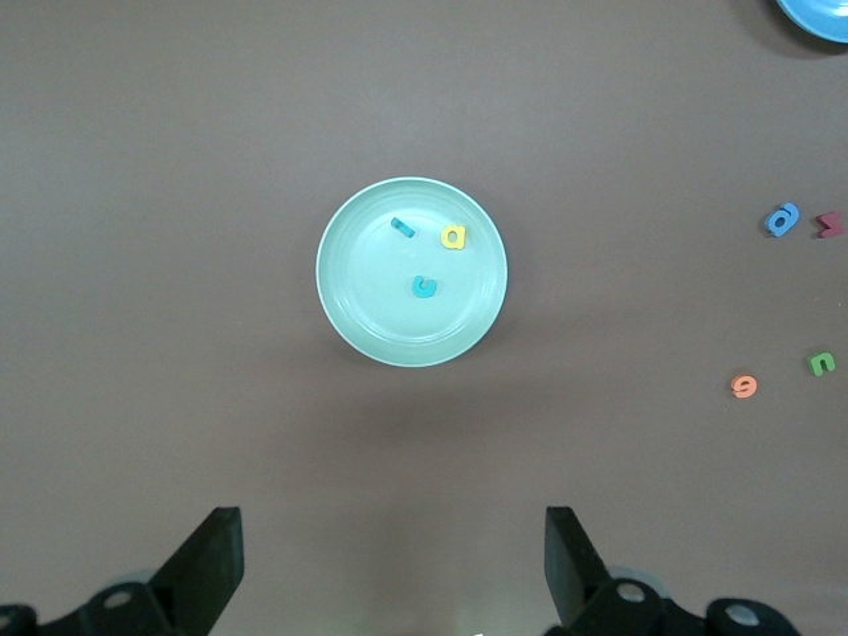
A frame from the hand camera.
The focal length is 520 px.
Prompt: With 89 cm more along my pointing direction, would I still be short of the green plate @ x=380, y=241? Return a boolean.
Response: false

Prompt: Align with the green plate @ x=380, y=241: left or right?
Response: Left, I think.

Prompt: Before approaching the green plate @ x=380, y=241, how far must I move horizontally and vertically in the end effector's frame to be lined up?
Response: Go 4.0 cm to the left and 11.5 cm up.

